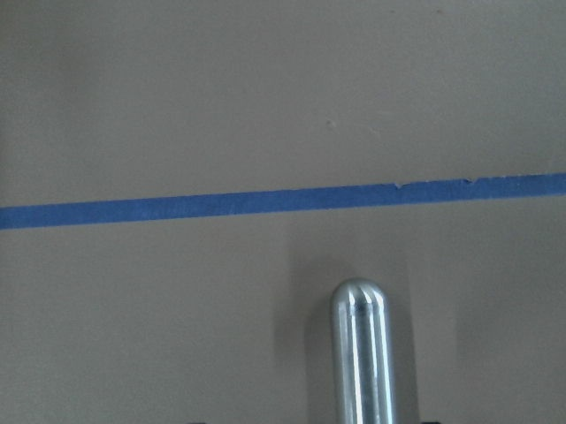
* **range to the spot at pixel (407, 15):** 187 millimeters
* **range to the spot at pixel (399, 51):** 186 millimeters
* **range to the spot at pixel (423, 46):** 186 millimeters
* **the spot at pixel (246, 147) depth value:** 185 millimeters
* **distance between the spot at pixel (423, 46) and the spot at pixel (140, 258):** 160 millimeters
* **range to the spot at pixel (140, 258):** 184 millimeters
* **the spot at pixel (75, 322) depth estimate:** 183 millimeters
